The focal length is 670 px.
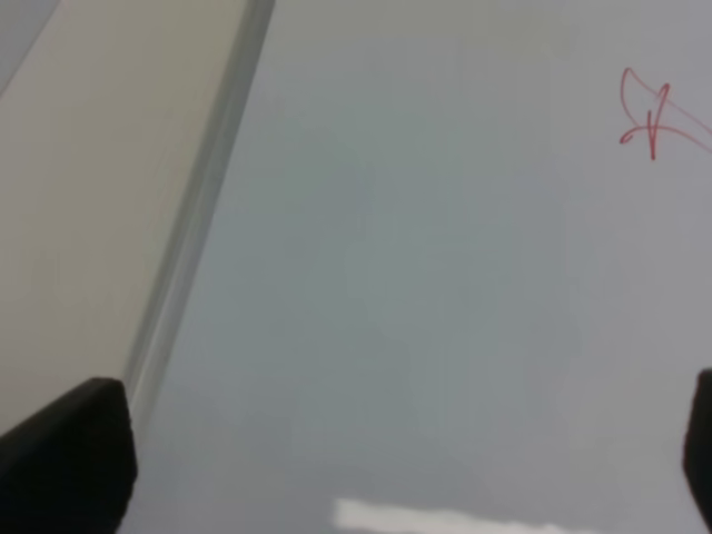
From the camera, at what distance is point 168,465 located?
319 mm

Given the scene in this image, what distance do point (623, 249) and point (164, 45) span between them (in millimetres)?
345

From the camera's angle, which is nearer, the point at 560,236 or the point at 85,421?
the point at 85,421

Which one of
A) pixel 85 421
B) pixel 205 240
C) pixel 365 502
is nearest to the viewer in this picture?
pixel 85 421

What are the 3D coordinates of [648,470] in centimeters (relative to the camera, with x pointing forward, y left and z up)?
(33.6, -14.1, -9.8)

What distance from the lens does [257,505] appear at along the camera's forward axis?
310 millimetres

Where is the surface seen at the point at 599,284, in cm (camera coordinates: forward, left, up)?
(40.0, -14.0, -0.8)

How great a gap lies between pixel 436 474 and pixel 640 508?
0.319 feet

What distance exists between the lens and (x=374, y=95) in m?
0.471

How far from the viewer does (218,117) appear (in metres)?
0.454

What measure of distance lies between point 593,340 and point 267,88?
10.67 inches

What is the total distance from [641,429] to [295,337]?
0.609ft

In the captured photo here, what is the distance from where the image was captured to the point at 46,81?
0.458 metres

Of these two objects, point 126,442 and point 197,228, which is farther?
point 197,228

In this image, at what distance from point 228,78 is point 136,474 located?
39.1cm

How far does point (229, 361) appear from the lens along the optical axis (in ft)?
1.163

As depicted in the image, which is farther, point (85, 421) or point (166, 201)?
point (166, 201)

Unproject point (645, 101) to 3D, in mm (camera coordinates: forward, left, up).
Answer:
(489, -204, 122)

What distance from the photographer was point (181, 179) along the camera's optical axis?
423 millimetres

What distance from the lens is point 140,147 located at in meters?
0.435

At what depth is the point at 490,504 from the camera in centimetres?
31.9

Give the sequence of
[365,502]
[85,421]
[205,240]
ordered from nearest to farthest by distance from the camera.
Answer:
[85,421]
[365,502]
[205,240]

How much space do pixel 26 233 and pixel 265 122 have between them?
16.1cm
